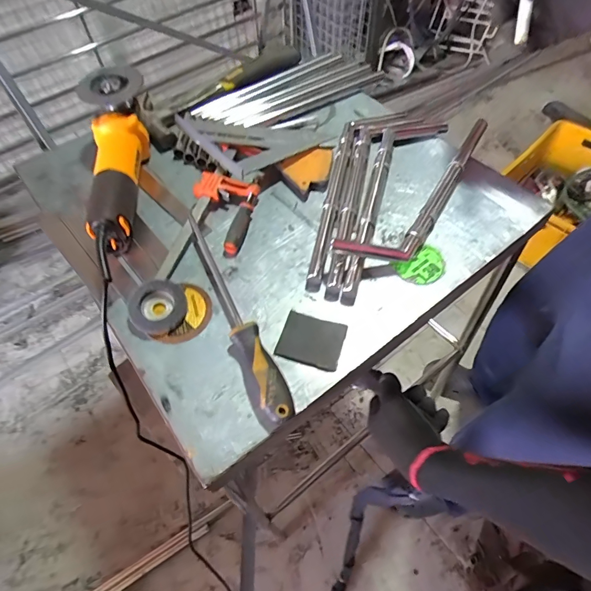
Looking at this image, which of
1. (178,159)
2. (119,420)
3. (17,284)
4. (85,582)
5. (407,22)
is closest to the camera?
(178,159)

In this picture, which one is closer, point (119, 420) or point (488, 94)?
point (119, 420)

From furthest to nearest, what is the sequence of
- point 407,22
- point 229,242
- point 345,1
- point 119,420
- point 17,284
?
point 407,22 > point 345,1 > point 17,284 > point 119,420 > point 229,242

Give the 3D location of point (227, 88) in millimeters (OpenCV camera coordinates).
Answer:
(-122, -367, 710)

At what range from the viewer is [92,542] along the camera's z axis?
1.121 meters

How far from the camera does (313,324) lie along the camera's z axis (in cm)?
46.2

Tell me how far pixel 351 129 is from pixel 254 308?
342 mm

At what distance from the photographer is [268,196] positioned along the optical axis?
1.919 feet

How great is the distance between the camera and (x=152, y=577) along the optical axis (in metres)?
1.067

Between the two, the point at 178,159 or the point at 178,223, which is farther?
the point at 178,159

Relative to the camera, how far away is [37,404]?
1359 millimetres

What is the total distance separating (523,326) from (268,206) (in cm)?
55.9

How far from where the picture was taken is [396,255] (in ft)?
1.585

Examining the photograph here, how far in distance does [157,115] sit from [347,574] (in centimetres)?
113.3

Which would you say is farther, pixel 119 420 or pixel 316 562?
pixel 119 420

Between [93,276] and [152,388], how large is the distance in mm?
190

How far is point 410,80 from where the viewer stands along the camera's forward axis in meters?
2.320

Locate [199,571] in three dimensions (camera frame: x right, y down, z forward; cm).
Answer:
(-25.3, 72.8, 105.3)

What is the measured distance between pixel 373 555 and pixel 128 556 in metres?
0.675

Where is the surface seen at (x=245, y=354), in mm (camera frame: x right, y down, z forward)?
(-53, 62, 422)

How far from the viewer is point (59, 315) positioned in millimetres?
1543

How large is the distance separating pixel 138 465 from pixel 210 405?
981mm

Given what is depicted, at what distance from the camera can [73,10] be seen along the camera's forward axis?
62.45 inches
